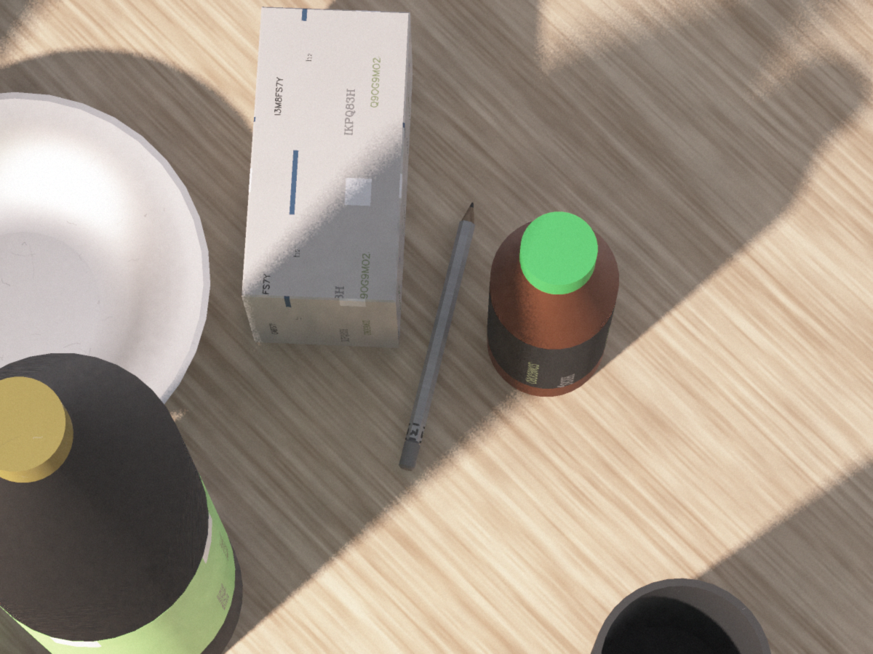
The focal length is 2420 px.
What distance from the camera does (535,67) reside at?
1.108 m

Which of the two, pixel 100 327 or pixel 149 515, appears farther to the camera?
pixel 100 327

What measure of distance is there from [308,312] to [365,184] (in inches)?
2.31

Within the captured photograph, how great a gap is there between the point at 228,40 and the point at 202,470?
7.95 inches

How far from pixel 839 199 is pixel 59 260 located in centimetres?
35.0

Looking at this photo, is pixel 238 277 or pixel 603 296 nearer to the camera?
pixel 603 296

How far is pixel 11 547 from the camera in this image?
0.786 m

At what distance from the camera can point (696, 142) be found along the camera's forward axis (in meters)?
1.097

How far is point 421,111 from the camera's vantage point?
1.102 meters

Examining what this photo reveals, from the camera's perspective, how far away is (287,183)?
3.334 feet

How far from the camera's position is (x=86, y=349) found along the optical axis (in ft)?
3.504

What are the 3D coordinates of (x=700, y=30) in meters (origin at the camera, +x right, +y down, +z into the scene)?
(0.121, -0.136, 1.112)

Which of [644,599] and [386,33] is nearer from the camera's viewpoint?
[644,599]

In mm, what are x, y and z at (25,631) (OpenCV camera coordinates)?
(-176, 131, 1038)

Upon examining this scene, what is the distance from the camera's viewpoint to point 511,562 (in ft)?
3.430

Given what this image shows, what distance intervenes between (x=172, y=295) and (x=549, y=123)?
0.189 m

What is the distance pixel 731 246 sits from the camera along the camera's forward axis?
1.084 meters

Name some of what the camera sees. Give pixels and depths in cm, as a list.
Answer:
- box (329, 177): 101.7 cm
- bottle (551, 304): 96.1 cm
